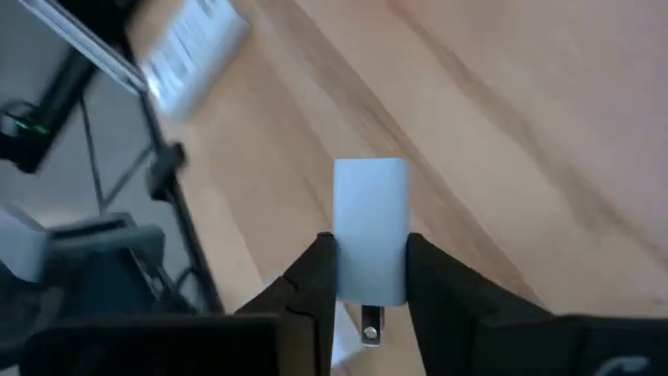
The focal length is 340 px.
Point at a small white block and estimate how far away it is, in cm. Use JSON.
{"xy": [370, 227], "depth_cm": 10.2}
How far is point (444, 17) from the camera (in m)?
0.196
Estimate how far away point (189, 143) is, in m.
0.312
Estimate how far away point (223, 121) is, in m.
0.290
